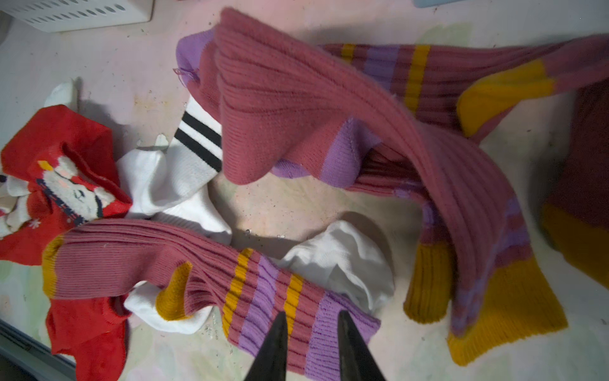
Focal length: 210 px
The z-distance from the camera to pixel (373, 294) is 15.2 centimetres.
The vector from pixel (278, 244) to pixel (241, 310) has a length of 5.5 centimetres.
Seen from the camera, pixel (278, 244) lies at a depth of 18.6 centimetres.
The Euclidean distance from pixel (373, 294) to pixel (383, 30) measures 19.0 centimetres.
